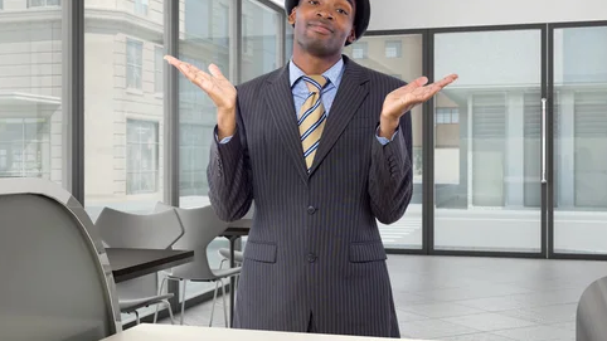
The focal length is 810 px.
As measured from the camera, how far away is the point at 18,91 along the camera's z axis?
13.7 ft

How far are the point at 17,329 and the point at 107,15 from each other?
13.7ft

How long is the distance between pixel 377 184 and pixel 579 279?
635 cm

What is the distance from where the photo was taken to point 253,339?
1.23 m

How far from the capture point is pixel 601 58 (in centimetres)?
898

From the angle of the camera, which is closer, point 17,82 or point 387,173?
point 387,173

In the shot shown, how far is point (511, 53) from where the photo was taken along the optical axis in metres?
9.26

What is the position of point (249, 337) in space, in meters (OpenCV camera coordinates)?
(-0.08, 0.25, 1.23)

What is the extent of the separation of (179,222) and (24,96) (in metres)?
1.05

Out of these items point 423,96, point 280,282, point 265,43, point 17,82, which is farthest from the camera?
point 265,43

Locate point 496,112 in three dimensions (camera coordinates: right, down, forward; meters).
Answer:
(2.20, -0.66, 9.30)

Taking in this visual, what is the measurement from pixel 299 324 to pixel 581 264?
7513 millimetres

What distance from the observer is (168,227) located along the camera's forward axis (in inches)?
176

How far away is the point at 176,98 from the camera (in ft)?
19.7

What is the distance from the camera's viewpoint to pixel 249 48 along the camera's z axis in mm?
7582

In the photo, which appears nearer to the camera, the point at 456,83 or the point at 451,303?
the point at 451,303

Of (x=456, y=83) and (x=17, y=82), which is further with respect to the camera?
(x=456, y=83)

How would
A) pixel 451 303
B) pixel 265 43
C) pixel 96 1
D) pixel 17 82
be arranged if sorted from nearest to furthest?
pixel 17 82, pixel 96 1, pixel 451 303, pixel 265 43

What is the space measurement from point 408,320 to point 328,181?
409 cm

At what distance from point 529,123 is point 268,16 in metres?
3.24

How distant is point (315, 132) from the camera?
194 centimetres

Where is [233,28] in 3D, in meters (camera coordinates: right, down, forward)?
(-0.61, -1.24, 7.09)

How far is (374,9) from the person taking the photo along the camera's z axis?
968 centimetres
